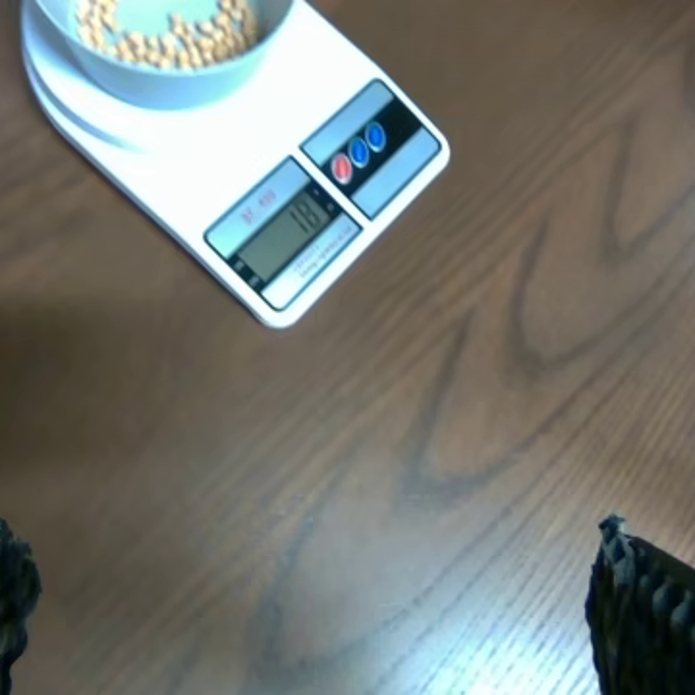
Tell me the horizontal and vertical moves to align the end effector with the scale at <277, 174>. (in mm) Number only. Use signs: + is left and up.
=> +21, +9
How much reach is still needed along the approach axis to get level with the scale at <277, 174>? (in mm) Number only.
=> 262
